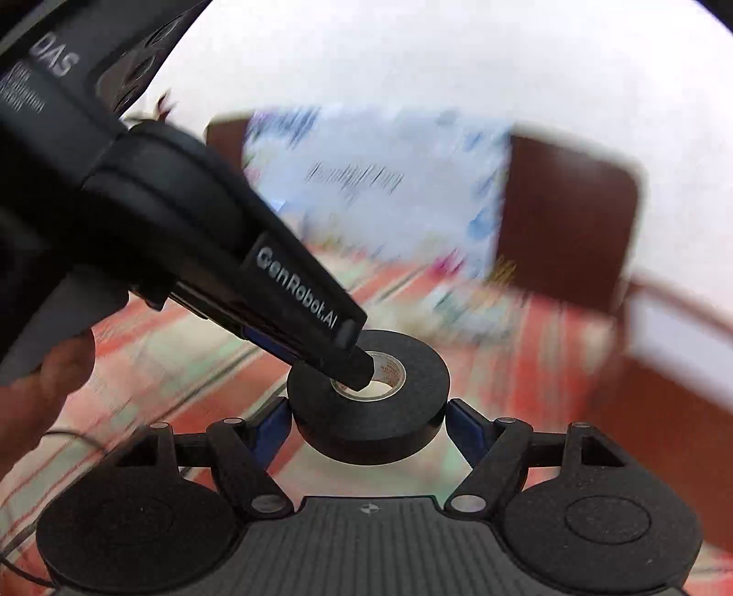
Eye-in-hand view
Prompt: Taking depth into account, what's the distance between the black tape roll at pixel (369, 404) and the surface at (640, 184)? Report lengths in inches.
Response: That's roughly 19.7 in.

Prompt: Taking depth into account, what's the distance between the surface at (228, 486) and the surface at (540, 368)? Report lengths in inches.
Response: That's roughly 12.0 in.

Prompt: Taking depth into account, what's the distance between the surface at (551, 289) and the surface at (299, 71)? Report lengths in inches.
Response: That's roughly 23.3 in.

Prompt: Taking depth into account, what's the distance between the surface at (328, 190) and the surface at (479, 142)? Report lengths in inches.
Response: That's roughly 10.5 in.

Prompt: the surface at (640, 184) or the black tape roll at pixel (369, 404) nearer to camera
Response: The black tape roll at pixel (369, 404).

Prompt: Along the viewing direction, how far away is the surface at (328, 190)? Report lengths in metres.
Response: 0.555 m from the camera.

